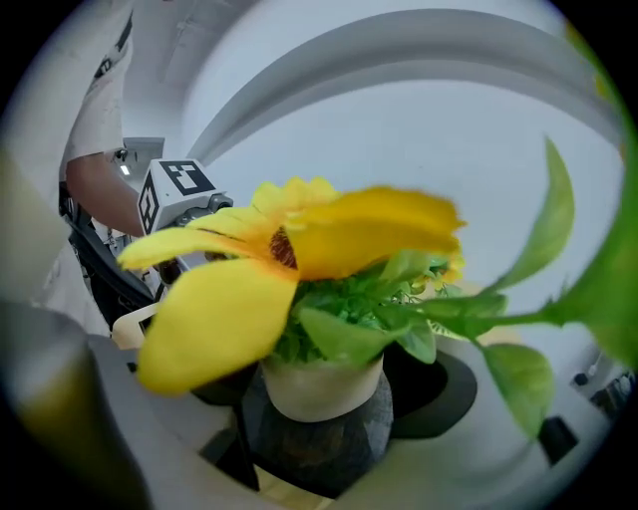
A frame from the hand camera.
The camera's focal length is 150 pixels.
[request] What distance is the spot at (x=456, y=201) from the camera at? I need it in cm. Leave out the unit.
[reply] 30.9
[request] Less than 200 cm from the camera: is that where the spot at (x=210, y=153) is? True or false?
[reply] true
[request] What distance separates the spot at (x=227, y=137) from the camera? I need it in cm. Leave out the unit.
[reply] 79.3
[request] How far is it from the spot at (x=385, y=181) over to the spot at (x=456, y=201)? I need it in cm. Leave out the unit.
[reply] 20.7
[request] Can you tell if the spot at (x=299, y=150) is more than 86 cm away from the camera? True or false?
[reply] false
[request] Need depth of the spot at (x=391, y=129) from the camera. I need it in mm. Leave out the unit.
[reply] 346
